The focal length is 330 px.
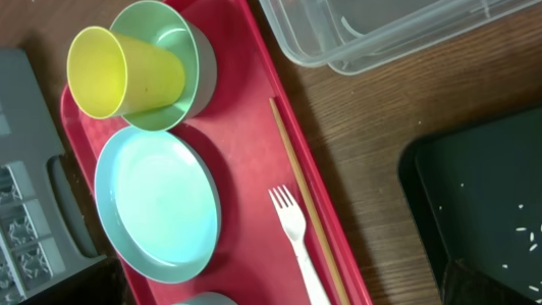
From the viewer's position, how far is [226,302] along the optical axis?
0.36 m

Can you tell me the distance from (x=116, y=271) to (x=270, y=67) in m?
0.23

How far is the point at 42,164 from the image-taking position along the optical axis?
44.2 cm

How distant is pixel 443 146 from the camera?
24.9 centimetres

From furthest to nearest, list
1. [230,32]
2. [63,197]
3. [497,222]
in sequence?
[63,197] → [230,32] → [497,222]

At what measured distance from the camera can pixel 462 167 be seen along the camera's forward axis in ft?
0.81

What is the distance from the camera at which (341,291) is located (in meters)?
0.30

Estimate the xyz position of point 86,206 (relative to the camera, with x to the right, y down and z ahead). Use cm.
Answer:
(-25.5, 7.5, 46.4)

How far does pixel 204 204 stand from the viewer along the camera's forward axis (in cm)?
35.9

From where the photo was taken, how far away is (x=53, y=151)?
45.9 centimetres

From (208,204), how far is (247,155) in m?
0.07

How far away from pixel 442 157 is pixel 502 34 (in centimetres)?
9.6

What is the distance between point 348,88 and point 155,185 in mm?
247

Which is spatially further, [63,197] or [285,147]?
[63,197]

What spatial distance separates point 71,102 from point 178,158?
0.18 meters

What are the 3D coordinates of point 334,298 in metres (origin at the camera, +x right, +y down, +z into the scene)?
(0.061, 0.138, 0.309)

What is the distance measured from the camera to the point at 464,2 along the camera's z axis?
149 mm

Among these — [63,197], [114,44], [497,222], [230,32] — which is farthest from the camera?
[63,197]

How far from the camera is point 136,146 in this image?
38.8 cm

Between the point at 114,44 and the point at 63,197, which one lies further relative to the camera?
the point at 63,197

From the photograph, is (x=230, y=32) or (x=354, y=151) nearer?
(x=354, y=151)

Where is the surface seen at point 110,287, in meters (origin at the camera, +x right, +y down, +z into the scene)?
(-0.042, 0.036, 0.089)

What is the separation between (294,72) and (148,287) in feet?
1.09
